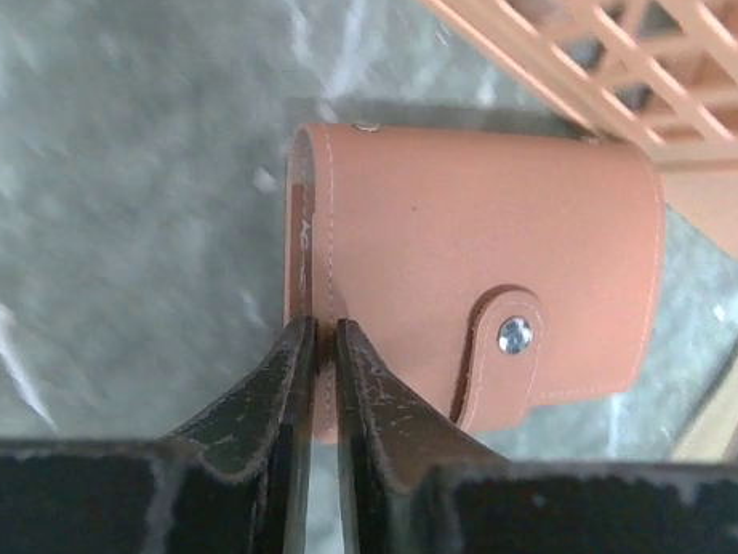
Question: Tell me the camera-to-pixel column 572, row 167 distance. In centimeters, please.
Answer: 16.6 centimeters

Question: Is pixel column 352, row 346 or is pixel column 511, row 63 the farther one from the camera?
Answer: pixel column 511, row 63

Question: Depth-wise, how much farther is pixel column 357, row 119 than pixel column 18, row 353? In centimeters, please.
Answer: 2.9 centimeters

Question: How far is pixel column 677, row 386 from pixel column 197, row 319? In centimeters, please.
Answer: 17.5 centimeters

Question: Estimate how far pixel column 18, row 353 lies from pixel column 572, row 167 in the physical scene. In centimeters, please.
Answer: 14.2 centimeters

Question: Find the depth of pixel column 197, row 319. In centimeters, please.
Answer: 15.1 centimeters

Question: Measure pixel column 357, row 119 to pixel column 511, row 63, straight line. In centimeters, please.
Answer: 4.9 centimeters

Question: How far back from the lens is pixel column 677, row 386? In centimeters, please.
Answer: 23.2 centimeters

